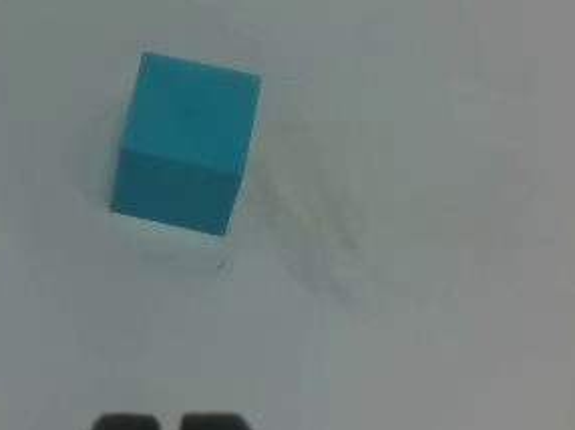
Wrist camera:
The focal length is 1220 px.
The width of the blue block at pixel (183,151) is 39 mm.
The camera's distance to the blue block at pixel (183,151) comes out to 384 mm.
